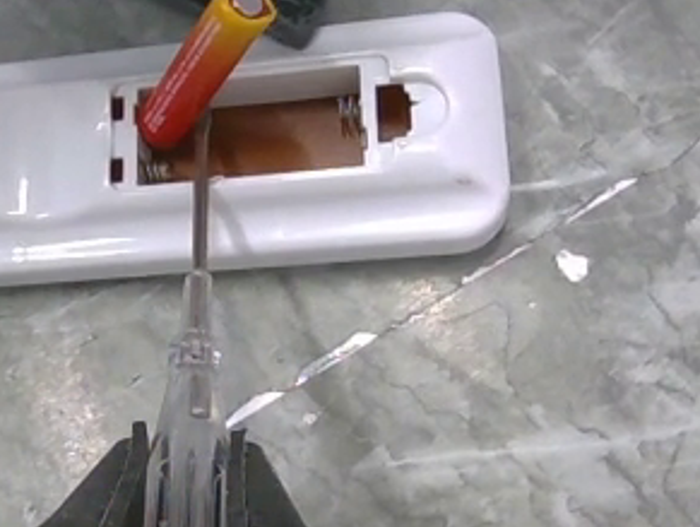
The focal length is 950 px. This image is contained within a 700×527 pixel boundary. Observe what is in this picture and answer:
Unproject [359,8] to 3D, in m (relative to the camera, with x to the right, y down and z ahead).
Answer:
(0.001, -0.056, 0.218)

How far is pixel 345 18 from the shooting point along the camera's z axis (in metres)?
0.217

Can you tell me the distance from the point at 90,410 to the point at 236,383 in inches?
1.29

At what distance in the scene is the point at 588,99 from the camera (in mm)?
208

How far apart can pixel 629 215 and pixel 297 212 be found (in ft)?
0.223

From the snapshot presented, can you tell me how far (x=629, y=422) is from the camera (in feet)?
0.626

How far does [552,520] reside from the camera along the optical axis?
187 millimetres

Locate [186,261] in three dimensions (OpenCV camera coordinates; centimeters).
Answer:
(-3.3, 0.0, 18.9)

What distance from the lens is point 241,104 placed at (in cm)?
19.7

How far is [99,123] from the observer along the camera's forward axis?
0.192 m

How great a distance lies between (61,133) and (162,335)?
0.047 meters

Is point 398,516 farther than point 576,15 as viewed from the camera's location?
No

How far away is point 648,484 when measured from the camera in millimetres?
188

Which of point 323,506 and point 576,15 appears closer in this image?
point 323,506

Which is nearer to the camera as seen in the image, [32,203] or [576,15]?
[32,203]

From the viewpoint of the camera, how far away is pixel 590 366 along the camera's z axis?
0.637 ft

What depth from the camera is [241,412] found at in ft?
0.643

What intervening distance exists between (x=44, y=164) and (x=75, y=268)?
2.2 centimetres

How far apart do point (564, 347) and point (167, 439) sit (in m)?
0.086

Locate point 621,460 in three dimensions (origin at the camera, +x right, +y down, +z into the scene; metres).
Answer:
(0.052, 0.039, 0.189)
